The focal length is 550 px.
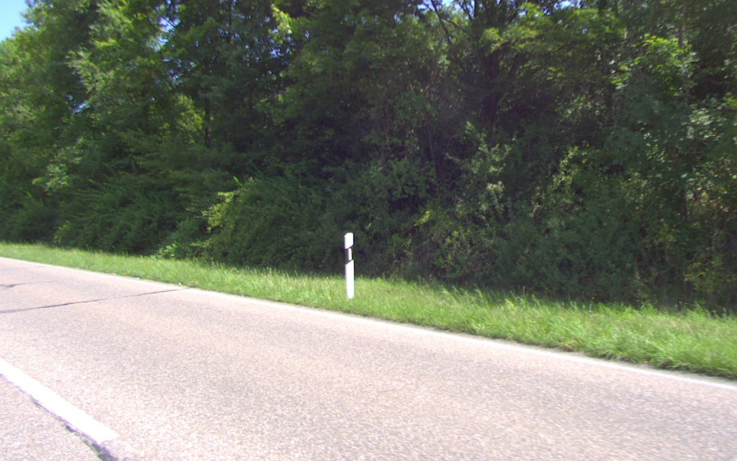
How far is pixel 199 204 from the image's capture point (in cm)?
1928

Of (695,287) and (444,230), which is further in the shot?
(444,230)

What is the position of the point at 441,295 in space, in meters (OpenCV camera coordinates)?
(1.36, 1.14, 10.02)

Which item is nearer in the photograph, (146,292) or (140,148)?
(146,292)

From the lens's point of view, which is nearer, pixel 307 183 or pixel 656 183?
pixel 656 183

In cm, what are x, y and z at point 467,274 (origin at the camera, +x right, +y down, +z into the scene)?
(213, 90, 1164)

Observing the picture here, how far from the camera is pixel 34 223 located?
109ft

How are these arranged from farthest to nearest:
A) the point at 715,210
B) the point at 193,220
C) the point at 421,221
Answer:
1. the point at 193,220
2. the point at 421,221
3. the point at 715,210

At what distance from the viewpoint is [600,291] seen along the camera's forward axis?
981 cm

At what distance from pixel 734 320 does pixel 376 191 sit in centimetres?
795

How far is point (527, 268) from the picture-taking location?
36.9 feet

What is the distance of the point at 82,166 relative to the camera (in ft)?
85.4

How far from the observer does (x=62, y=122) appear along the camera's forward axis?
3146 cm

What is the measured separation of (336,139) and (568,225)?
1069 centimetres

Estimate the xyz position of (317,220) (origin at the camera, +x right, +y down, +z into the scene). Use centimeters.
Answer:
(-142, -28, 1587)

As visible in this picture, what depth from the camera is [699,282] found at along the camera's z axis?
8.55m

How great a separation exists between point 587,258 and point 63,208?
29902mm

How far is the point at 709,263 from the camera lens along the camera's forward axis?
973cm

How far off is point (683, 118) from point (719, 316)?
11.7 feet

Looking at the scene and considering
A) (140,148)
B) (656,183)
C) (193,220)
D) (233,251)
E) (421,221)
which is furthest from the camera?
(140,148)

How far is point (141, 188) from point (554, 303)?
18.5 m

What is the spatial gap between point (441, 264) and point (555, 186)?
323cm

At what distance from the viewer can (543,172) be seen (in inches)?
484
